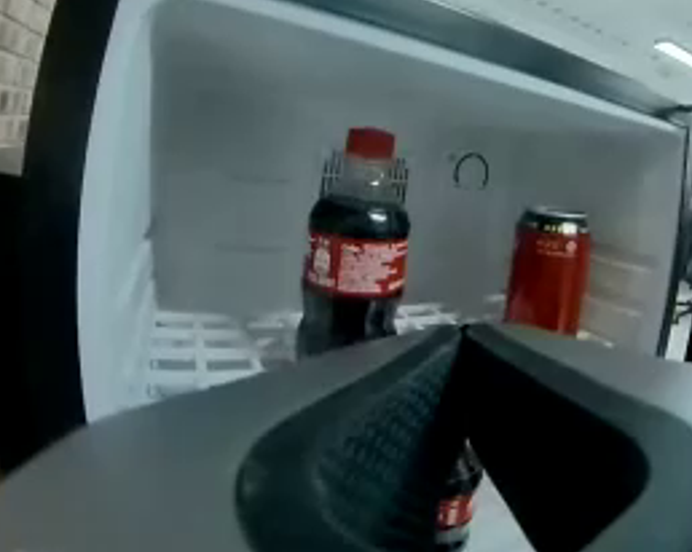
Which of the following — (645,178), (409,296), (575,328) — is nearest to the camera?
(645,178)

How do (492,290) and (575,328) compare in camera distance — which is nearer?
(575,328)

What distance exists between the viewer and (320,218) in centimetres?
23.2

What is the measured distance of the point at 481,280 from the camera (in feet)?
1.469

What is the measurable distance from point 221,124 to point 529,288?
0.915ft

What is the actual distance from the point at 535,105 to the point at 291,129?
20.5cm

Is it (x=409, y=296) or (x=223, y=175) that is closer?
(x=223, y=175)

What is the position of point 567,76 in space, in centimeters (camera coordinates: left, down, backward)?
(-11.8, -10.3, -17.7)

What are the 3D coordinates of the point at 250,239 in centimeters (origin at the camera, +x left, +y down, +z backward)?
(8.0, -2.8, -35.4)

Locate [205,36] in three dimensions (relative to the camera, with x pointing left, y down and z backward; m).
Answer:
(0.062, -0.091, -0.146)

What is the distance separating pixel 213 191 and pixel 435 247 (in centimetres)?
22.1

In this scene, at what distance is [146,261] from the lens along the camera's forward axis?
0.254m

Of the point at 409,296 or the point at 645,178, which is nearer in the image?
the point at 645,178

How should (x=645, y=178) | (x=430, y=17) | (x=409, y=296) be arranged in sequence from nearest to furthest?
(x=430, y=17)
(x=645, y=178)
(x=409, y=296)

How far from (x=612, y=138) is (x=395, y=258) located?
226 mm

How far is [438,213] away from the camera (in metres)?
0.408

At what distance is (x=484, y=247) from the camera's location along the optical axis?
0.439m

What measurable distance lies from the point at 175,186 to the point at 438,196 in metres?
0.243

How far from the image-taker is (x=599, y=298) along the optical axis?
0.330m

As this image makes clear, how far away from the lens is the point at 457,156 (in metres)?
0.395

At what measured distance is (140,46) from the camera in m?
0.124

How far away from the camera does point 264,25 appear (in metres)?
0.135

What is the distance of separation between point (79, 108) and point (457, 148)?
34.9 centimetres
